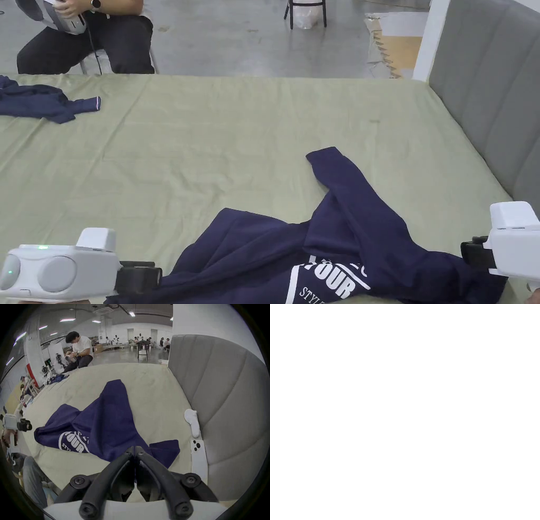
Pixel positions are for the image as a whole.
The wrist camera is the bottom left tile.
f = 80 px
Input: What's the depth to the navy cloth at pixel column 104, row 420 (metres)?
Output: Maybe 0.292 metres.
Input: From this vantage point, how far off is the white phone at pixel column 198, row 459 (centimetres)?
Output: 19.5 centimetres, roughly.
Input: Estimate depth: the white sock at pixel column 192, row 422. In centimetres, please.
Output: The camera is 28.4 centimetres from the white sock at pixel column 192, row 422.
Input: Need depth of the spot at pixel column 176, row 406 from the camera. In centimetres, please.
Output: The depth is 37.0 centimetres.
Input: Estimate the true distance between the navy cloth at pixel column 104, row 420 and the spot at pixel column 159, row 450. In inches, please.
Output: Around 8.7 inches, point to point.
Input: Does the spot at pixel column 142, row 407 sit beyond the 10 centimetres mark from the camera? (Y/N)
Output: Y
